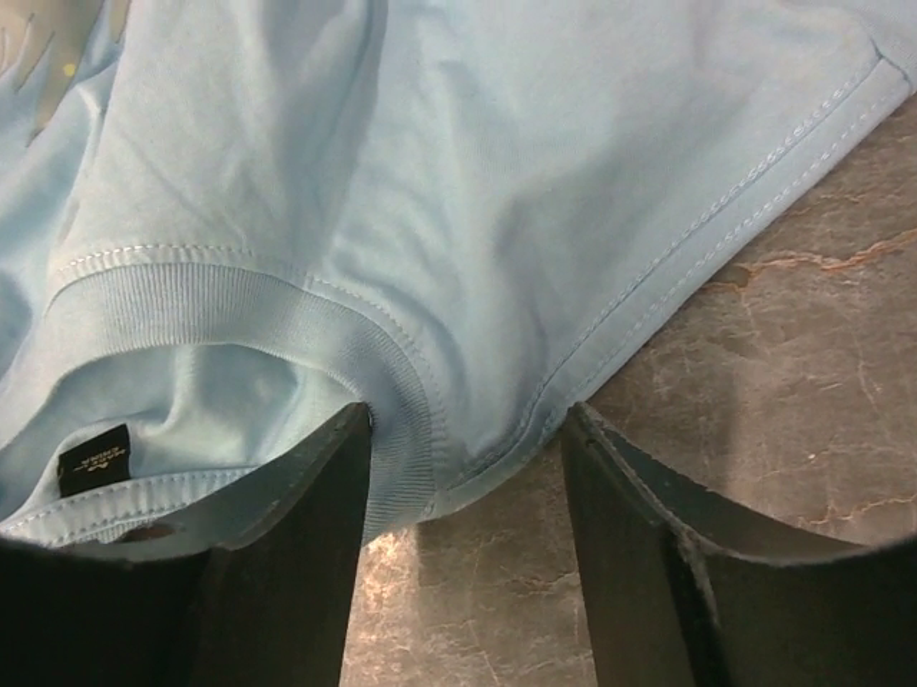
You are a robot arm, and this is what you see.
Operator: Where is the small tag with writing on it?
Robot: The tag is on the inside of the garment, by the neck opening.
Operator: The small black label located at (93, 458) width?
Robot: Somewhere near 11 millimeters.
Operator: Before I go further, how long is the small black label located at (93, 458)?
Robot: Maybe 17 millimeters.
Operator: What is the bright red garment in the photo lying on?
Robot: The garment is light blue, not bright red, and it lies on a brownish-grey, stone-like surface.
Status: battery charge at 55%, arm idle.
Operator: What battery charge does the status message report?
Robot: 55%
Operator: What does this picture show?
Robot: A close-up from a gripper's camera shows two dark gripper fingers at a piece of clothing spread on a cracked, stone-like surface.
